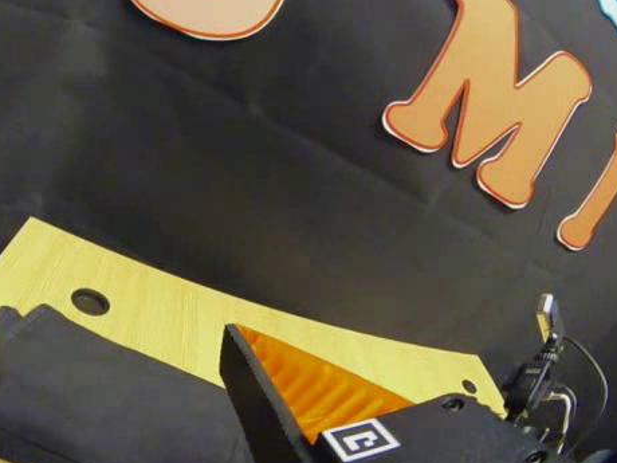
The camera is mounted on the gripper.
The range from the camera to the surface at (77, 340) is 0.47 meters.
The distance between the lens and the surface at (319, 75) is 0.60 meters.
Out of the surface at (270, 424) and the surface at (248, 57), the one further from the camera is the surface at (248, 57).
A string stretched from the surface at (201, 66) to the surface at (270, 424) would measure 0.60 meters.
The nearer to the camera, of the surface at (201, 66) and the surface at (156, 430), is the surface at (156, 430).
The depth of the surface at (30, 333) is 0.42 meters.
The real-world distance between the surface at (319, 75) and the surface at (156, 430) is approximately 0.57 meters.
